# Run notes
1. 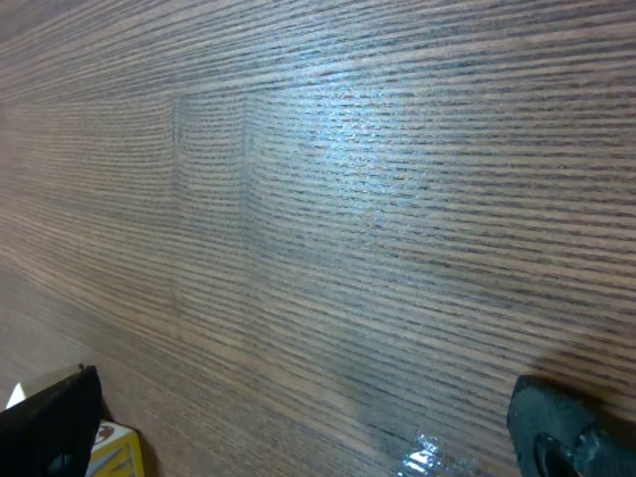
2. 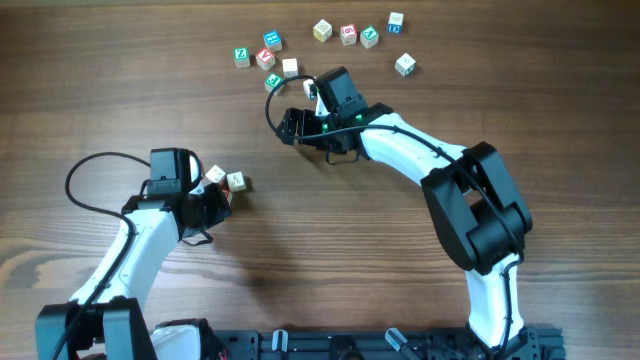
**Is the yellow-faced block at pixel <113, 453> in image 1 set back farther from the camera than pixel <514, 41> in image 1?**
Yes

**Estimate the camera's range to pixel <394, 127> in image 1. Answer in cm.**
10.2 cm

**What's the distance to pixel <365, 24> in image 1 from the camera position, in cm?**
10.1 cm

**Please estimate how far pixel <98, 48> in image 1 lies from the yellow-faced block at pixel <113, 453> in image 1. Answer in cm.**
16.6 cm

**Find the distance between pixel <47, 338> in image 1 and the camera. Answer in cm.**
22.2 cm

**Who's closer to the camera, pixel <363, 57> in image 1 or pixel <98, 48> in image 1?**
Pixel <363, 57> in image 1

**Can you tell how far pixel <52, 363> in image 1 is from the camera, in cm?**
22.5 cm

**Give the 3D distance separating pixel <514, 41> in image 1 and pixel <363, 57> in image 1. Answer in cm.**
3.3 cm

